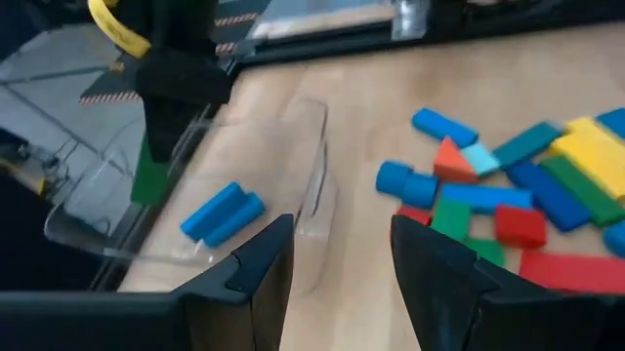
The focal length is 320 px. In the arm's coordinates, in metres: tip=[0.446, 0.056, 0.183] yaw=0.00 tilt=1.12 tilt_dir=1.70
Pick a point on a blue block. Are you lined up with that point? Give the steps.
Blue block: at (224, 212)
Spot straight below the gripper: below the image
Error right in the image ≈ -0.149 m
Error up in the image ≈ 0.144 m
Image right, in the arm's axes = (cos(yaw), sin(yaw)) = (cos(0.00), sin(0.00)) = (1.000, 0.000)
Image up, in the arm's axes = (-sin(yaw), cos(yaw)) = (0.000, 1.000)
Move = error right * image right + error up * image up = -0.149 * (1.000, 0.000) + 0.144 * (0.000, 1.000) = (-0.149, 0.144) m
New position = tip + move = (0.446, 0.056) + (-0.149, 0.144) = (0.297, 0.200) m
Distance to move = sqrt((-0.149)^2 + 0.144^2) = 0.207 m
Lined up (within 0.02 m)? 0.207 >= 0.02, so no
